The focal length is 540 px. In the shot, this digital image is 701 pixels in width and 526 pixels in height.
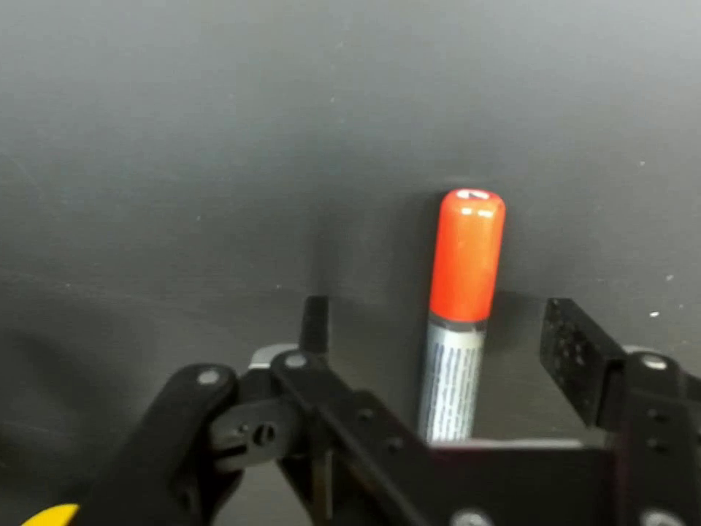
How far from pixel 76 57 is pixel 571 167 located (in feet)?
0.473

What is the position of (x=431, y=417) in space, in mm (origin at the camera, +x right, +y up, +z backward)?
(27, -51, -176)

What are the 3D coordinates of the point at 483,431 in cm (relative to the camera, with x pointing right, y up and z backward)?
(4.8, -6.1, -19.3)

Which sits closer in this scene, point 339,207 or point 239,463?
point 239,463

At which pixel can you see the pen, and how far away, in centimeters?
[459, 315], 16.0 centimeters

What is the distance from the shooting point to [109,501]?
8.0 centimetres

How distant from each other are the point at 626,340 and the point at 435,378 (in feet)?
0.220

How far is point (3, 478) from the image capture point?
0.196 m

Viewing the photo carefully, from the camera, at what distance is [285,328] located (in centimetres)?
17.7

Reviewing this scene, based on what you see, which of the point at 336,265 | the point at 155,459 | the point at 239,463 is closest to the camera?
the point at 155,459

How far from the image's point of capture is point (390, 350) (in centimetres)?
18.1

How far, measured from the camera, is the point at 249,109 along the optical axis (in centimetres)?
15.2

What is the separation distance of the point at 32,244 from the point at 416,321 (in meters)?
0.123

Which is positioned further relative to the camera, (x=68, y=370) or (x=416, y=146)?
(x=68, y=370)

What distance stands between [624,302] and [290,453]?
0.399 ft

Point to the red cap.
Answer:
[468, 255]

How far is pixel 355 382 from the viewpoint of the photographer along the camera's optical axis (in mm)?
185

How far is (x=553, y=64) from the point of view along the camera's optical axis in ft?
0.492

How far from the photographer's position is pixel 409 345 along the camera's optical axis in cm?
18.0
